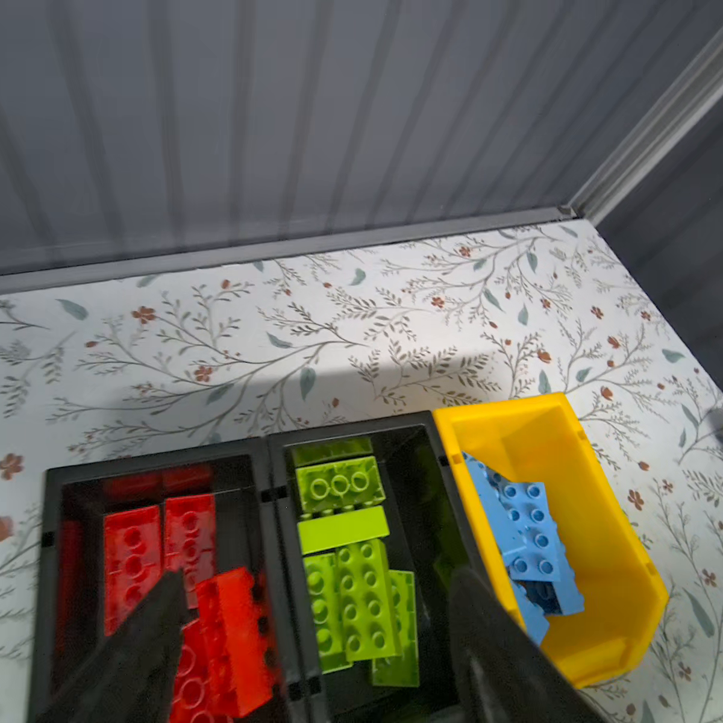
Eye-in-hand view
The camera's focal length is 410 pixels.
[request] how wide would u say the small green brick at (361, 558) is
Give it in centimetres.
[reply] Around 3.3 centimetres
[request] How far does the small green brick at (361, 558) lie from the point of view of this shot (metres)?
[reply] Around 0.276 metres
